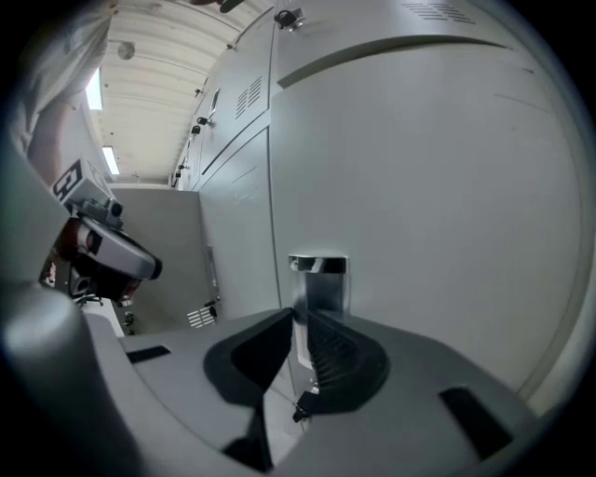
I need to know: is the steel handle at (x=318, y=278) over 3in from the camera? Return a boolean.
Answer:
true
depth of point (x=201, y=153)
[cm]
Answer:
The distance from the camera to point (x=201, y=153) is 30.7cm.
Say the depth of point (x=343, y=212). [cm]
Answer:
From the viewpoint of this photo, point (x=343, y=212) is 10.3cm away.
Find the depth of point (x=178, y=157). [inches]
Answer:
Point (x=178, y=157) sits 95.7in from the camera.
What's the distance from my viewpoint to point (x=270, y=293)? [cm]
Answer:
The distance between the lens and point (x=270, y=293) is 16.7cm.
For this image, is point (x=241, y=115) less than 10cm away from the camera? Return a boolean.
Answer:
false
